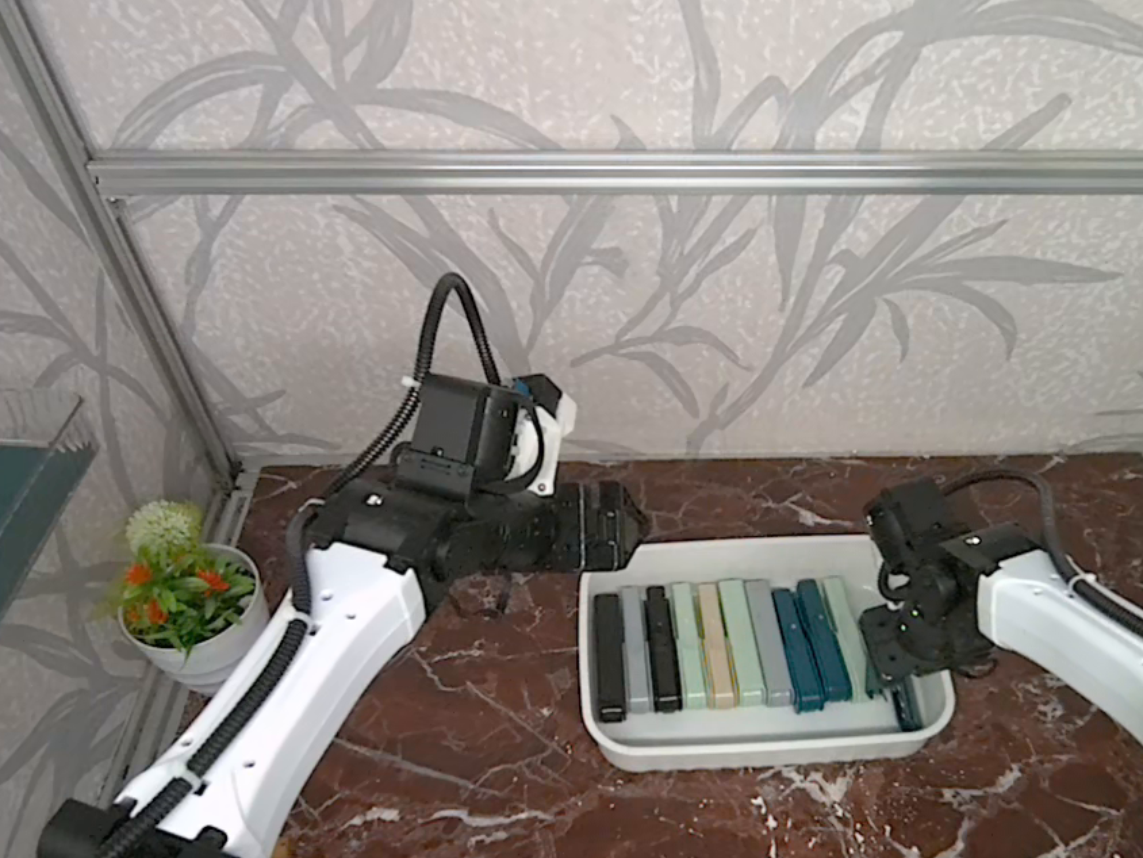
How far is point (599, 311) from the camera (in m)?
1.110
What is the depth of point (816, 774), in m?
0.964
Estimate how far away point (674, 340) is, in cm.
114.4
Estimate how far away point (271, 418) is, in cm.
122.2
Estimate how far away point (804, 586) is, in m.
1.075
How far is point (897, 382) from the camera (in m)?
1.190
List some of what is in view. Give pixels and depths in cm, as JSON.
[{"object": "mint green folded pliers", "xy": [691, 673], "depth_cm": 99.9}, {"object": "beige folded pliers", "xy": [721, 686], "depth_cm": 99.1}]
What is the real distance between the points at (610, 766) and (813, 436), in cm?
51.9
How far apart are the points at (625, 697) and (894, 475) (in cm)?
46.7
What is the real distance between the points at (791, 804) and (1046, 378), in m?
0.611
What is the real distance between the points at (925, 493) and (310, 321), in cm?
71.5
